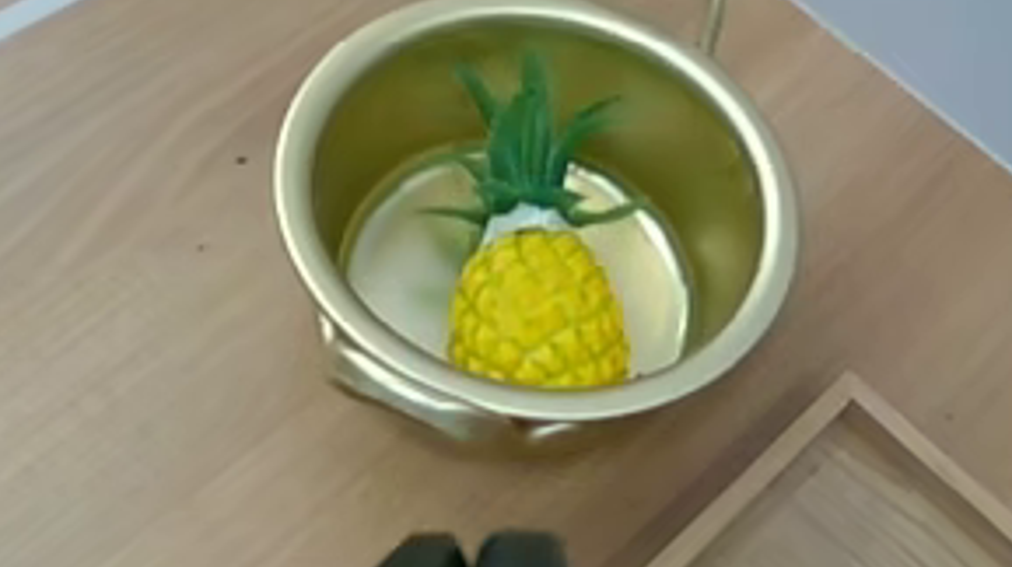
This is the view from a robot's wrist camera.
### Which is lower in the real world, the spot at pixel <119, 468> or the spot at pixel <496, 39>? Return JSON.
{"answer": "spot at pixel <119, 468>"}

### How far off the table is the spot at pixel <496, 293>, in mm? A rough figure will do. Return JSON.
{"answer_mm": 55}

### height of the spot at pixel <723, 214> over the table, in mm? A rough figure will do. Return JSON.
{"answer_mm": 42}

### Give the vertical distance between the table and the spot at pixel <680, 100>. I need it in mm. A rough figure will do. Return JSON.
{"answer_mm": 59}

